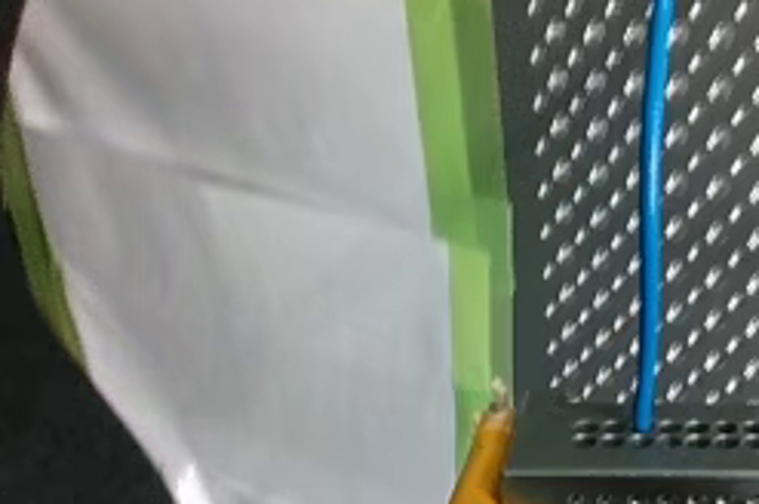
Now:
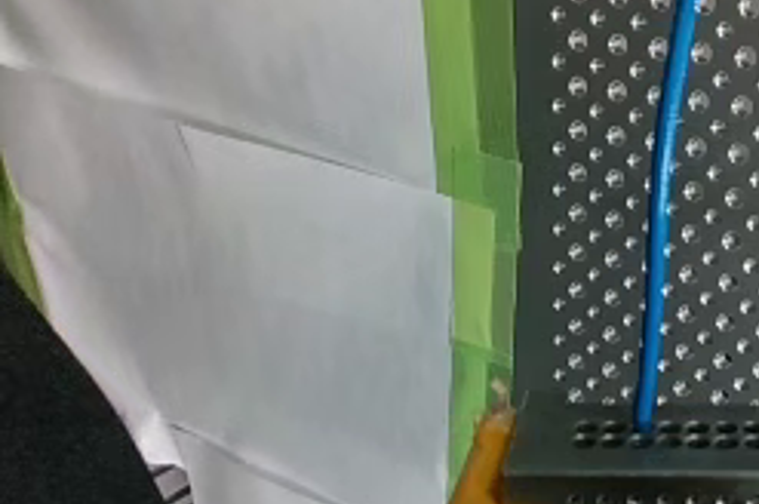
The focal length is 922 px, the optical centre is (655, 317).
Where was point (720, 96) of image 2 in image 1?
[699, 129]
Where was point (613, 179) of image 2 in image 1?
[597, 219]
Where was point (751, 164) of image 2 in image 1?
[731, 198]
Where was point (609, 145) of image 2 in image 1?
[592, 186]
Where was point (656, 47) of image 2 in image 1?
[632, 85]
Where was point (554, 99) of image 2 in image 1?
[538, 142]
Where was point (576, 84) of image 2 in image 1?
[557, 126]
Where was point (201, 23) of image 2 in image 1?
[213, 83]
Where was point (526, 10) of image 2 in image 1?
[508, 54]
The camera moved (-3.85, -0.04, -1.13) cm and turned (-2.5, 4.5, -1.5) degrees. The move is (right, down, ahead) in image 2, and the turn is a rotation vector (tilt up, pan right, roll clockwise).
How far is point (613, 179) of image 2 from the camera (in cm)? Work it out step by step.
Same point in image 1: (597, 219)
Lens distortion: small
With the camera's turn undone = (597, 219) rotated by (2.5, -4.5, 1.5) degrees = (526, 175)
Disparity in x = 526 − 613 = -87 px
Pixels from centre = 526 − 655 = -129 px
Depth = (focal length × move right − pixels from centre × move ahead) ÷ disparity = (922 × (-3.85) − (-129) × (-1.13)) ÷ (-87) = (-3549.7 − 145.77) ÷ (-87) = -3695.47 ÷ (-87) = 42.5 cm
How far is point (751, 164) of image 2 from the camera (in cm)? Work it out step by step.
Same point in image 1: (731, 198)
Lens distortion: small
With the camera's turn undone = (731, 198) rotated by (2.5, -4.5, 1.5) degrees = (662, 158)
Disparity in x = 662 − 751 = -89 px
Pixels from centre = 662 − 655 = 7 px
Depth = (focal length × move right − pixels from centre × move ahead) ÷ disparity = (922 × (-3.85) − 7 × (-1.13)) ÷ (-89) = (-3549.7 − (-7.91)) ÷ (-89) = -3541.79 ÷ (-89) = 39.8 cm
